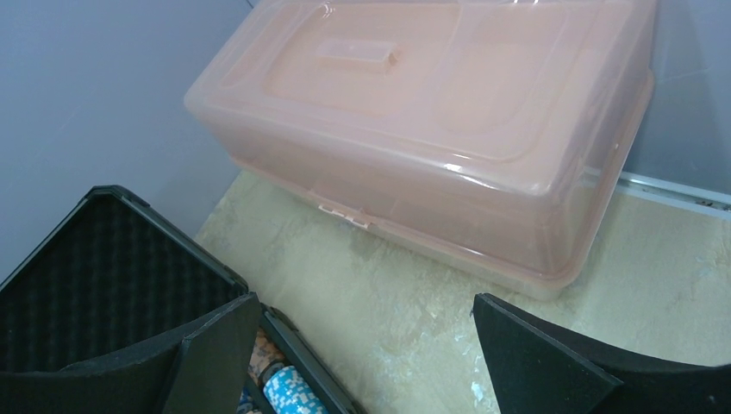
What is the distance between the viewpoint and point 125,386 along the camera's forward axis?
65 mm

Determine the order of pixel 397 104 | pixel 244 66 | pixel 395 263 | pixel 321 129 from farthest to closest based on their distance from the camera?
pixel 395 263 → pixel 244 66 → pixel 321 129 → pixel 397 104

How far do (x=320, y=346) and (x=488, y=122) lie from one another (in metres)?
0.328

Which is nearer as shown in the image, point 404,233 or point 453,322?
point 404,233

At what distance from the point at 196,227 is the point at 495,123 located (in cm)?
54.5

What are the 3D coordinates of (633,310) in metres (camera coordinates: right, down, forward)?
(0.238, 0.091, 0.338)

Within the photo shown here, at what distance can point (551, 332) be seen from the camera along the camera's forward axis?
0.097 m

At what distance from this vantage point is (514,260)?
0.910 ft

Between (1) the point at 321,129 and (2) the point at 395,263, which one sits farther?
(2) the point at 395,263

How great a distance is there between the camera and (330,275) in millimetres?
482

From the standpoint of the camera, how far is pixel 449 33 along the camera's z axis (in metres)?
0.286

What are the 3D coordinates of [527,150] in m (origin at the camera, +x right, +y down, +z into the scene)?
(0.090, -0.035, 0.216)

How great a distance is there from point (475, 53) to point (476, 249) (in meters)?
0.147

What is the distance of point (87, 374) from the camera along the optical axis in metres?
0.061

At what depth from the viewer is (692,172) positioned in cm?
38.7

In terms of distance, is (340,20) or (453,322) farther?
(453,322)

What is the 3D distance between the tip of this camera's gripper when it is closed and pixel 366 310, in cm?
30.4

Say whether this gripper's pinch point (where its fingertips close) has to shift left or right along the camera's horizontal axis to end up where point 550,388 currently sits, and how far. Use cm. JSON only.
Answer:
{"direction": "right", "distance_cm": 4.4}

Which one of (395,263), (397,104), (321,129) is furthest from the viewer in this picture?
(395,263)

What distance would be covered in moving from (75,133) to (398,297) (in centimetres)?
44.3

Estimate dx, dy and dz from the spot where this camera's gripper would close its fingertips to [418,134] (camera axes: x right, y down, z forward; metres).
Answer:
(0.033, -0.087, 0.104)

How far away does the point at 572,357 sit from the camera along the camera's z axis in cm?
7.8

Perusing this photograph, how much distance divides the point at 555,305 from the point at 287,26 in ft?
1.282

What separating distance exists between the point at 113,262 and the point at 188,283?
8.5 centimetres

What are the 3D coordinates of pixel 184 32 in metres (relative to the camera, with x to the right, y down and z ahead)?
(-0.260, -0.249, 0.515)

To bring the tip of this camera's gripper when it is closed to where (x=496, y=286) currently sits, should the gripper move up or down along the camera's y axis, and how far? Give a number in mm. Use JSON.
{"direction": "down", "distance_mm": 43}

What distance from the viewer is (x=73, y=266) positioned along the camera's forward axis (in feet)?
1.365
